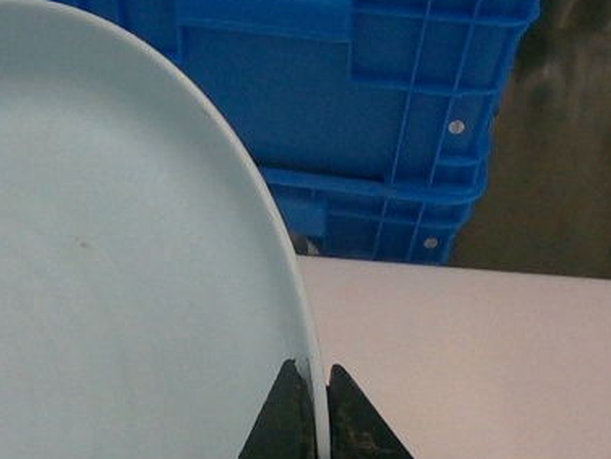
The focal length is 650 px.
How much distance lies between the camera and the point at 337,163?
0.47m

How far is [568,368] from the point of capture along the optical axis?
17.00 inches

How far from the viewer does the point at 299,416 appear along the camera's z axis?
83 millimetres

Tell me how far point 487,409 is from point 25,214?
0.34 m

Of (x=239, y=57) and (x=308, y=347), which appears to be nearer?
(x=308, y=347)

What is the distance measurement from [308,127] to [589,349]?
0.24 metres

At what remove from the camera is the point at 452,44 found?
0.39 m

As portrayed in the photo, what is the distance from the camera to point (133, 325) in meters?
0.12

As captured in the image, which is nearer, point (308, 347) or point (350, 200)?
point (308, 347)

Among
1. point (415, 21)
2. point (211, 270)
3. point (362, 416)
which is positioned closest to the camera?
point (362, 416)

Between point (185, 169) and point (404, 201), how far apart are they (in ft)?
1.22

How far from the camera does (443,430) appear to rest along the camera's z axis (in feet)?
1.30

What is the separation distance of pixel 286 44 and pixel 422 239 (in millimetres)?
190

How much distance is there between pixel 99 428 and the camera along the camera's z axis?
0.375 ft

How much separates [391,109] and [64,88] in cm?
31.8

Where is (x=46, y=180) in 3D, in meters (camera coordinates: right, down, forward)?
(-0.054, -0.010, 0.131)

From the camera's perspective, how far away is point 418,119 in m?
0.43

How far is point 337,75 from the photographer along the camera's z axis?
1.348 ft

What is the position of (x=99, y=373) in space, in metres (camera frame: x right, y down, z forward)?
(-0.038, 0.027, 0.117)

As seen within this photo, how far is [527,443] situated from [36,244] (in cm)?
34.8

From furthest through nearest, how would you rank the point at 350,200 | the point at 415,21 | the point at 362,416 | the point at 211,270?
the point at 350,200, the point at 415,21, the point at 211,270, the point at 362,416

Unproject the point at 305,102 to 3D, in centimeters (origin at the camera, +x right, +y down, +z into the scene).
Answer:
(-0.1, -8.3, 43.0)
